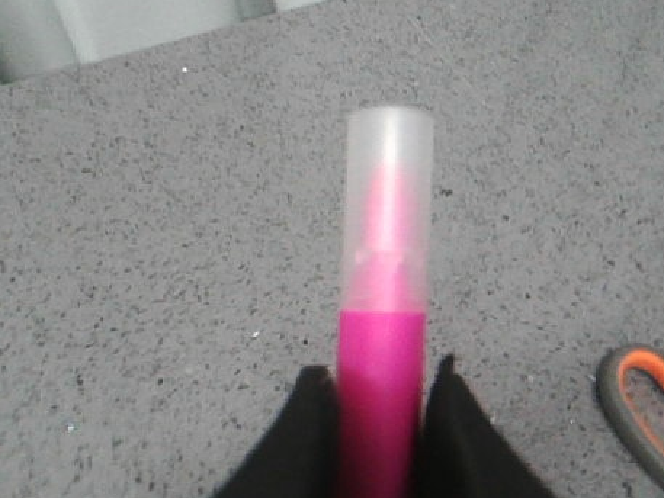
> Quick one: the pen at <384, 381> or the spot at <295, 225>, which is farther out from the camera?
the spot at <295, 225>
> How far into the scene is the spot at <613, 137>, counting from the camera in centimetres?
~34.6 cm
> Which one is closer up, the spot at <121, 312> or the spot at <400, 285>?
the spot at <400, 285>
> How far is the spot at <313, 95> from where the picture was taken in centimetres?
~37.3 cm
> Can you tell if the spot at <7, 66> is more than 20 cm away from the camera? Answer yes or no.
yes
